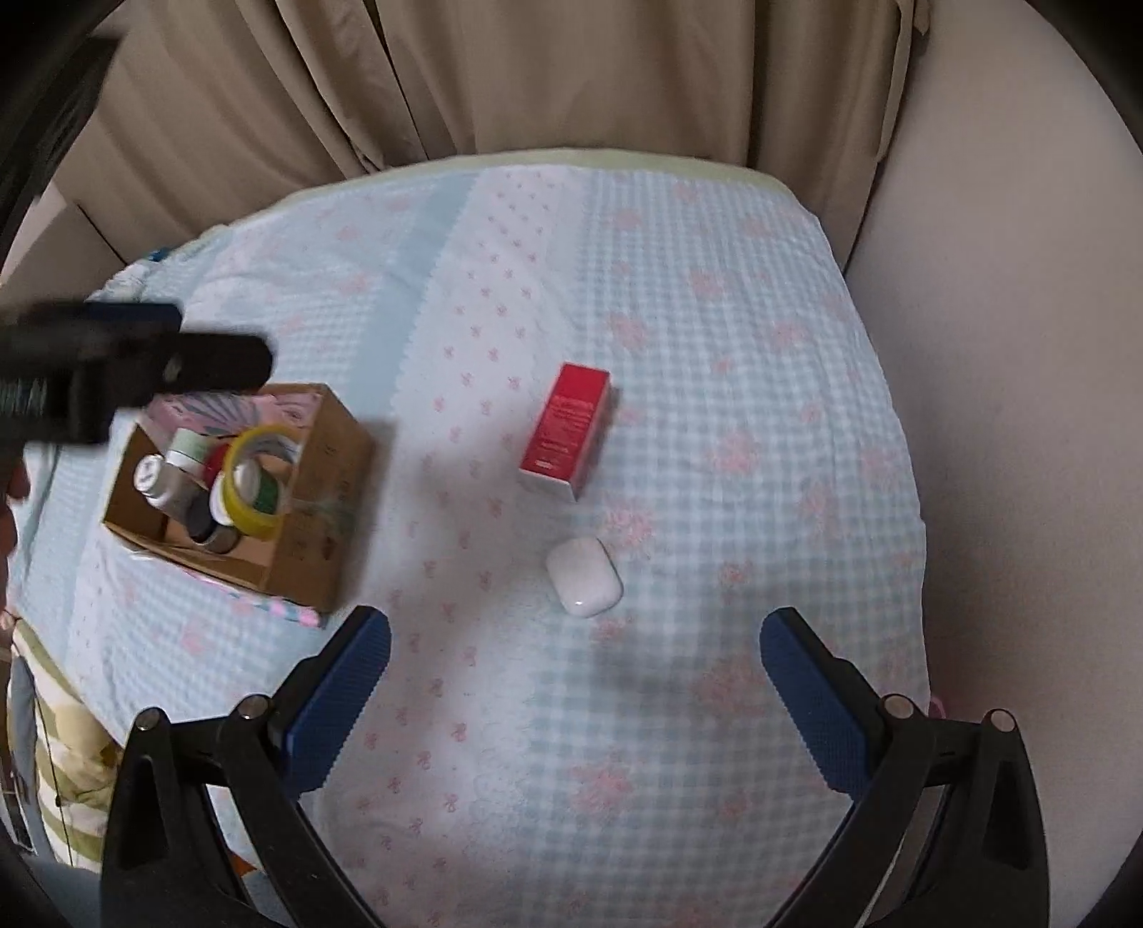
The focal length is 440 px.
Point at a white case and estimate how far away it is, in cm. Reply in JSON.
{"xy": [584, 575], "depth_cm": 31.3}
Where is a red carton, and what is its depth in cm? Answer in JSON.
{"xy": [568, 429], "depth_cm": 32.7}
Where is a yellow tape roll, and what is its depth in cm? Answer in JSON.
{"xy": [251, 486], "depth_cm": 29.5}
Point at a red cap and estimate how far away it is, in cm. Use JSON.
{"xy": [215, 465], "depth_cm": 34.0}
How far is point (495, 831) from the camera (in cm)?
24.2
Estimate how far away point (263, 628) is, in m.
0.313
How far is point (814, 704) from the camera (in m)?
0.073
